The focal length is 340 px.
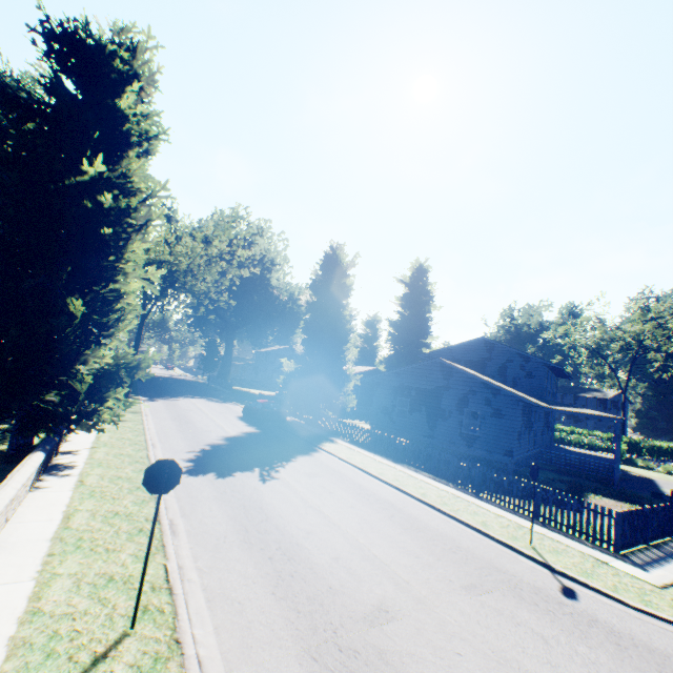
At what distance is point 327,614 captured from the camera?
581 cm

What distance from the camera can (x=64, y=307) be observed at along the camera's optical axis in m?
10.4

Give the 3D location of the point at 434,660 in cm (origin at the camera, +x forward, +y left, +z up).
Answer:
(514, -150, -496)

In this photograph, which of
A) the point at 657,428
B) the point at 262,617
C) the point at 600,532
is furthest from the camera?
the point at 657,428

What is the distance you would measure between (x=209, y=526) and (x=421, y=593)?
510cm

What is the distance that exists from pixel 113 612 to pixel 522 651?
656cm

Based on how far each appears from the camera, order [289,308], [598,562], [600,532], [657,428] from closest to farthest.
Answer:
[598,562] → [600,532] → [289,308] → [657,428]

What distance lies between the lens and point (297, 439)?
21.4 m

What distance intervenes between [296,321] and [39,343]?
4653 cm

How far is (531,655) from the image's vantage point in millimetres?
5555

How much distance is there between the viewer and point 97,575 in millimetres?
5746

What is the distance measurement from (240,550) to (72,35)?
55.9ft

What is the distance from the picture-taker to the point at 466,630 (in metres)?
5.93

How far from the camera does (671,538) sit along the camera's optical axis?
1248 centimetres

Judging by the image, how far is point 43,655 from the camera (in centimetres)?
416

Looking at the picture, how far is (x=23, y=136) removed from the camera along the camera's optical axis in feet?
32.8

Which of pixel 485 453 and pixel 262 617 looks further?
pixel 485 453

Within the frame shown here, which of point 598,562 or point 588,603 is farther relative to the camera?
point 598,562

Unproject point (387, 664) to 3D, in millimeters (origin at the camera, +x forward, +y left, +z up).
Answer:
(4957, -751, -4825)

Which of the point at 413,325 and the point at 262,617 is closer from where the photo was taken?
the point at 262,617

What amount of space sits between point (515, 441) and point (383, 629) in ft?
59.9

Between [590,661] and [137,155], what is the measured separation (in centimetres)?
1991

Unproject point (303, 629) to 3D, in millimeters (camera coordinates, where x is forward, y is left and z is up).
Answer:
(5391, 531, -4692)
